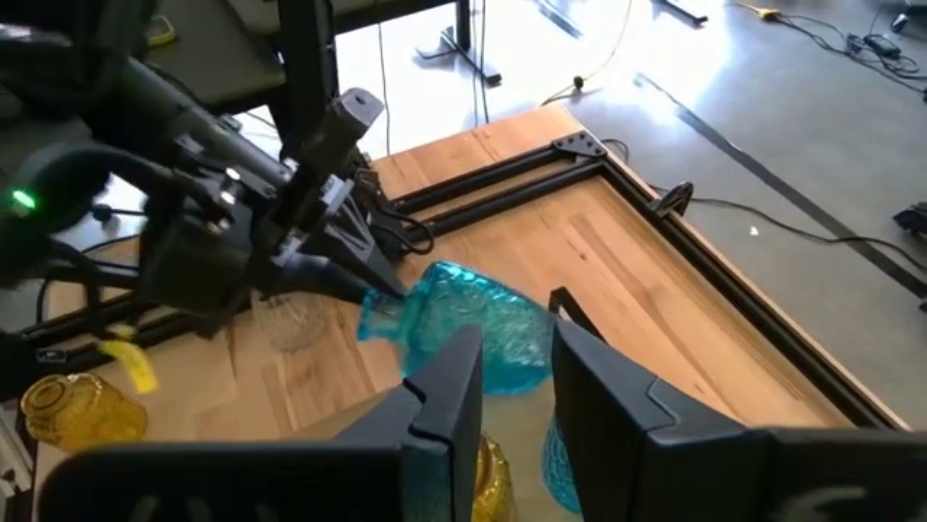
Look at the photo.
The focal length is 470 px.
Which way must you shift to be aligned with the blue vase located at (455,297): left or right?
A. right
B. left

B

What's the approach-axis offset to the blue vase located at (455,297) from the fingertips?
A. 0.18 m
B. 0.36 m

A

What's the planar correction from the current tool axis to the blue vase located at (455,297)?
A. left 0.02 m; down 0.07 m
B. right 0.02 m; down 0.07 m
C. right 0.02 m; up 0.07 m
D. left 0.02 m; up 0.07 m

A

